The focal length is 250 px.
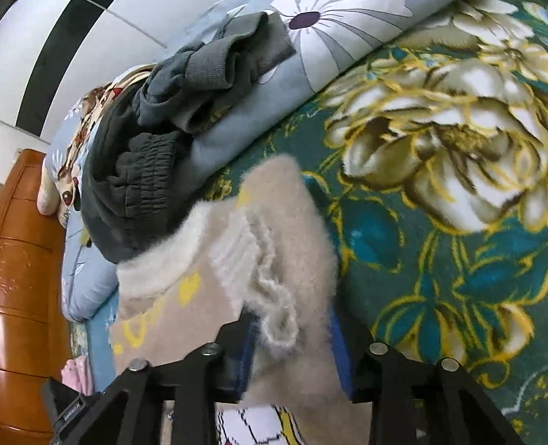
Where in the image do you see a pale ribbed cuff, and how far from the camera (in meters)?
(260, 262), 0.130 meters

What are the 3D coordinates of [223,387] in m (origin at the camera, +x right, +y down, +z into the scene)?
(-0.017, 0.051, 0.064)

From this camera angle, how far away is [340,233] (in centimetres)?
16.4

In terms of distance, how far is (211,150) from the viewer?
0.25 m

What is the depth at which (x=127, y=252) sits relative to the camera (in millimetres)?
271

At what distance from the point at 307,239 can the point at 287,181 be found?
41mm

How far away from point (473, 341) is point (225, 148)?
0.27m

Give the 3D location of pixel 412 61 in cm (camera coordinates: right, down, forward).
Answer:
(12.5, -15.5, 16.5)

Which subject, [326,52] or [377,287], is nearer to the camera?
[377,287]

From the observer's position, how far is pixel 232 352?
78 mm

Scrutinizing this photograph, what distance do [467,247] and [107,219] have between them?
306 millimetres

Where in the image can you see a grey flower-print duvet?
(331, 19)

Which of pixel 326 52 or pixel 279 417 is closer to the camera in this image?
pixel 279 417

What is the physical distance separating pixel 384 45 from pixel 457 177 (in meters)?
0.17

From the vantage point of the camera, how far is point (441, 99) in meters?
0.14

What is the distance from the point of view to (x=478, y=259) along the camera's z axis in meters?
0.10

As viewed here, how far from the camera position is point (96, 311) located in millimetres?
497

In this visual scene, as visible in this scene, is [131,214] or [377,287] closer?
[377,287]

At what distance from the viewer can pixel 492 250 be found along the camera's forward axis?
98mm
